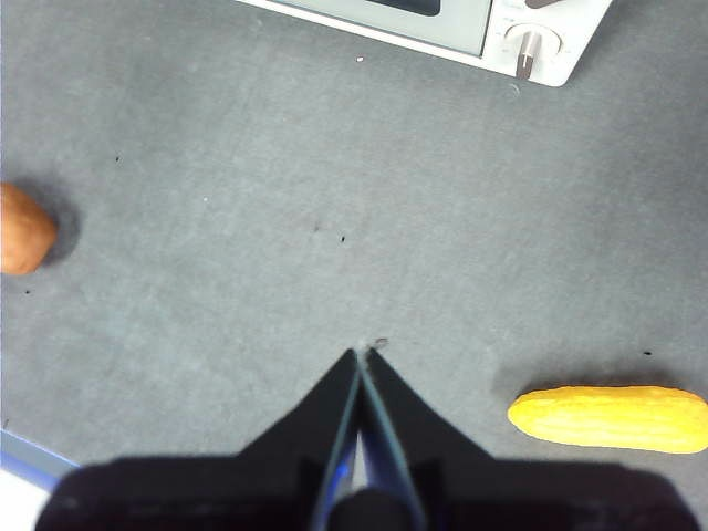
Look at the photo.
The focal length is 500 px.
distance camera to the spot at pixel (x=108, y=94): 44.9 cm
the spot at pixel (x=166, y=172) to the spot at pixel (x=540, y=112) straight line: 31.9 cm
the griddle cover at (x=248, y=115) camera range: no griddle cover in view
oven pixel: (x=520, y=38)
